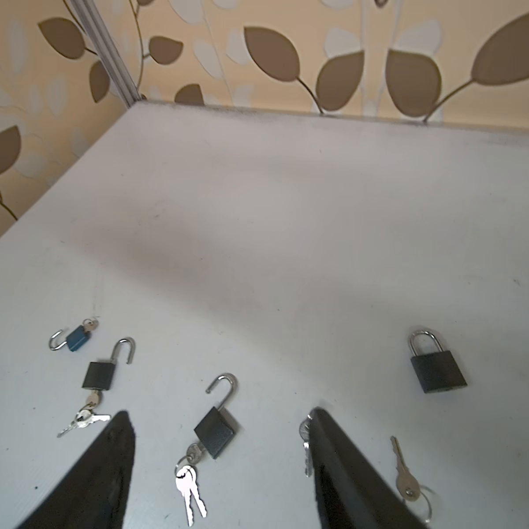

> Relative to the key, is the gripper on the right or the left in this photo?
Left
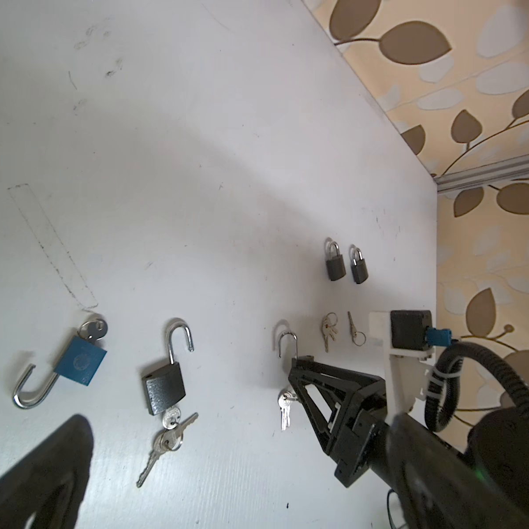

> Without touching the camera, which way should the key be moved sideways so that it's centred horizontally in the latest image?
Right
